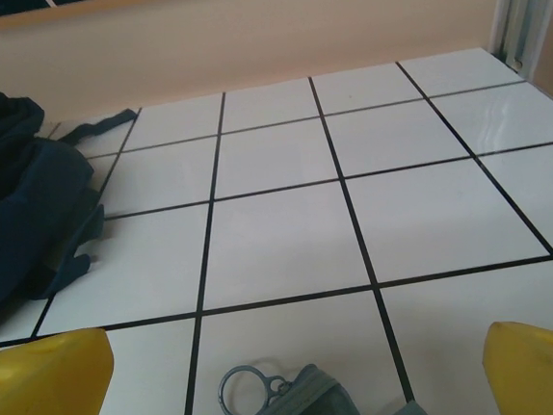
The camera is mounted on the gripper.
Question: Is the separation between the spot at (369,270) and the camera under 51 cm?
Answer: Yes

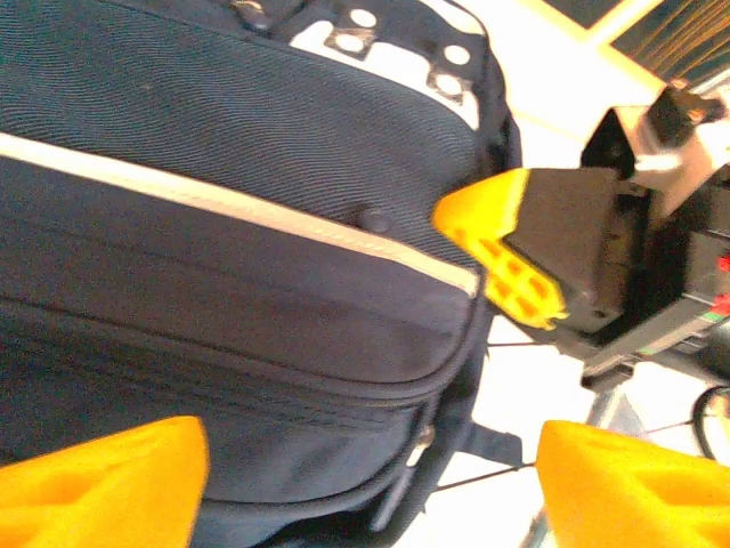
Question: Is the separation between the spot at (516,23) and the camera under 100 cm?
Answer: Yes

